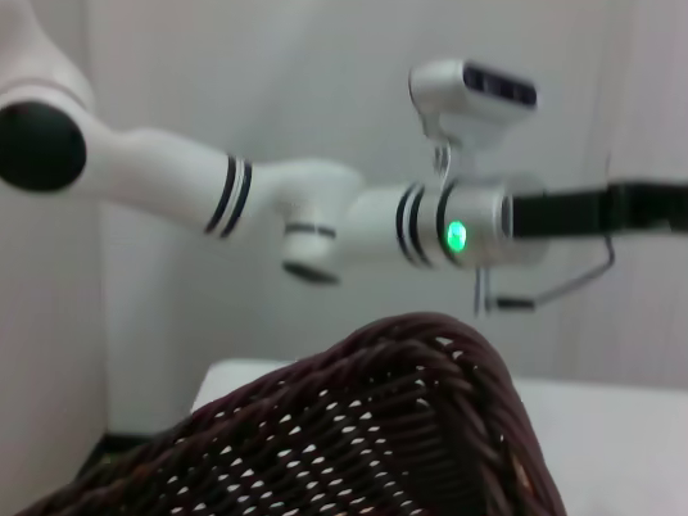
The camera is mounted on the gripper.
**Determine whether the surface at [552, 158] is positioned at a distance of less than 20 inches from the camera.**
no

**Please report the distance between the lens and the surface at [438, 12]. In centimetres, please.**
108.9 centimetres

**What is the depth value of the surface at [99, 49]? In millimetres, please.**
1256 millimetres

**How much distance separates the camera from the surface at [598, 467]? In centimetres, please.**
69.1 centimetres

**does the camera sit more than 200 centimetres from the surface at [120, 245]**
no

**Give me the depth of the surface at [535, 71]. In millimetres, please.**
1084 millimetres

